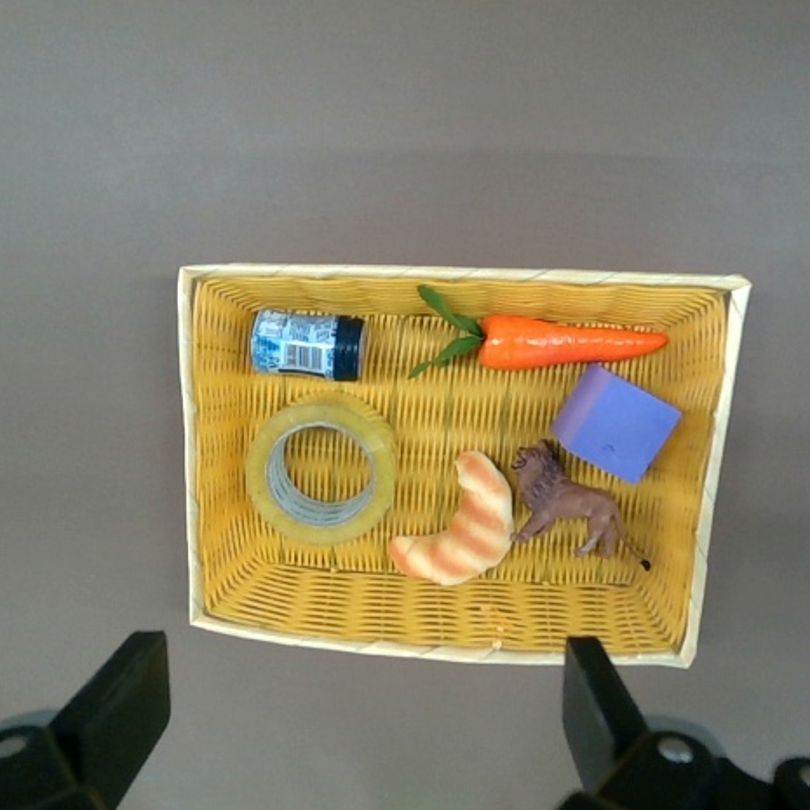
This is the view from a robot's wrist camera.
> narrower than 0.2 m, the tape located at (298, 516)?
yes
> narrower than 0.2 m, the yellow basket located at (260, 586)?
no
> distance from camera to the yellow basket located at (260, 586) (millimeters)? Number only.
553
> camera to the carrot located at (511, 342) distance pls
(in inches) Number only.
19.2
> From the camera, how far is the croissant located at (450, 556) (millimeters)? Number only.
526
